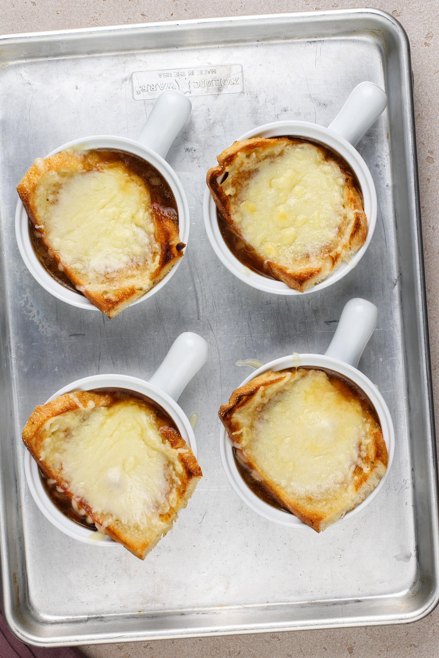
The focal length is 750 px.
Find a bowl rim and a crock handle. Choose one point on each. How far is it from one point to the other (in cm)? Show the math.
Bowl rim: at (90, 145), depth: about 51.4 cm
Crock handle: at (353, 331), depth: about 52.2 cm
Gap in the image plane: about 22.3 cm
Depth gap = 52.2 - 51.4 = 0.8 cm
Total distance = sqrt(gap in the image plane^2 + depth gap^2) = sqrt(22.3^2 + 0.8^2) = 22.3 cm
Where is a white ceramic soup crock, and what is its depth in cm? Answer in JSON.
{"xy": [336, 362], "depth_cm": 50.7}
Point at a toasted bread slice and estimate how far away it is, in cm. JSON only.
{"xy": [115, 463], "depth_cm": 49.7}
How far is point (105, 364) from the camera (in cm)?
56.5
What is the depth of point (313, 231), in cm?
51.3
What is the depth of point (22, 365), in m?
0.567
